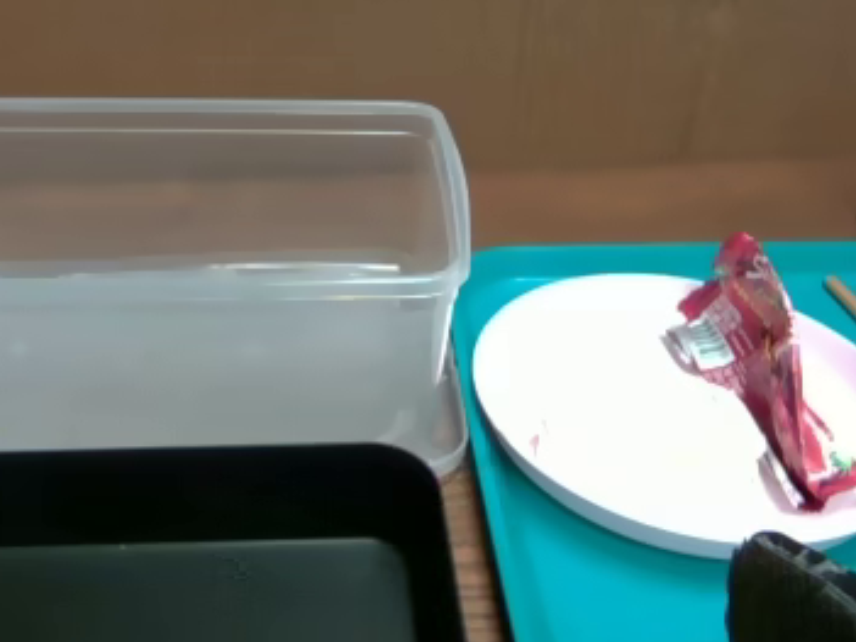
<question>Can you tell me the distance from the gripper's fingers to the red wrapper at (730, 342)?</question>
<answer>approx. 327 mm</answer>
<question>What's the forward offset of the plate at (632, 438) from the fingertips along the tool axis?</question>
<answer>approx. 211 mm</answer>
<question>How far do I need to slide sideways to line up with the plate at (632, 438)?</question>
<answer>121 mm to the right</answer>
